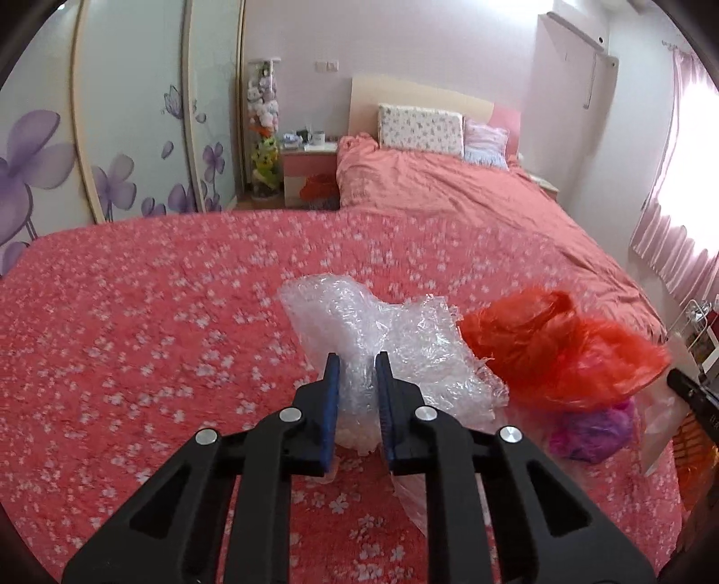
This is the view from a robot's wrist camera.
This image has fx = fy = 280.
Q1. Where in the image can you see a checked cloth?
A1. I can't tell, because I don't see any checked cloth.

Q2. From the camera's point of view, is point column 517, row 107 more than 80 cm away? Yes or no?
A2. yes

